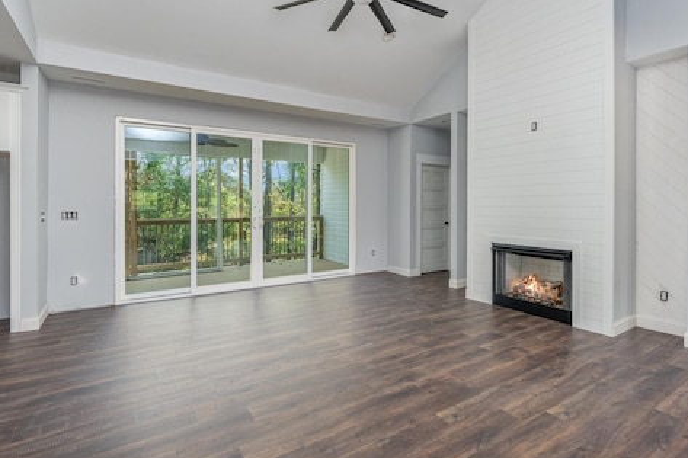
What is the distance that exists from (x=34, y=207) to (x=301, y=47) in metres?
3.37

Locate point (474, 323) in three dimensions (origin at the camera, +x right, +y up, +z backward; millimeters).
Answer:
(1409, -1000, -4064)

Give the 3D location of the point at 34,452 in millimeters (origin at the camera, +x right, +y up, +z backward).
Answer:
(-1570, -1144, -2238)

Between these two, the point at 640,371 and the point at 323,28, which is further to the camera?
the point at 323,28

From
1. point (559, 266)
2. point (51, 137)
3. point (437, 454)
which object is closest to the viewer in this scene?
point (437, 454)

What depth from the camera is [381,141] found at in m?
7.24

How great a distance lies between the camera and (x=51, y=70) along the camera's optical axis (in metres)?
4.48

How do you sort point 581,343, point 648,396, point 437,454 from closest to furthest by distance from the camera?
point 437,454, point 648,396, point 581,343

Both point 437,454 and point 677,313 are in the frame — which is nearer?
point 437,454

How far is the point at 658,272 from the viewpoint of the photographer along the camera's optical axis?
365 cm

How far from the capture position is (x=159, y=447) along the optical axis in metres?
2.22

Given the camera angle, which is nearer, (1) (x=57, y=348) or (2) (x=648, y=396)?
(2) (x=648, y=396)

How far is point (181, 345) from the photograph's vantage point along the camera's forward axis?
3747 mm

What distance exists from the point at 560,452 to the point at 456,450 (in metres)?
0.54

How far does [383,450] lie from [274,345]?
69.9 inches

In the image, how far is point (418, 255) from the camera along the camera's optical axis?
6.96 meters

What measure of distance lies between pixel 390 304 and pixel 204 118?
3678 millimetres

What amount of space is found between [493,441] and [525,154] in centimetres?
324

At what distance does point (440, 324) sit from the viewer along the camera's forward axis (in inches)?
160

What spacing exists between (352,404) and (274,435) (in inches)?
20.4

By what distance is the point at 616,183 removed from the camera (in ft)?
11.6

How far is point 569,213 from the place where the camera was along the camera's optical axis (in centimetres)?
388

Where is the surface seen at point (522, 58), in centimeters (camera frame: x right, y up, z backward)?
(208, 197, -424)
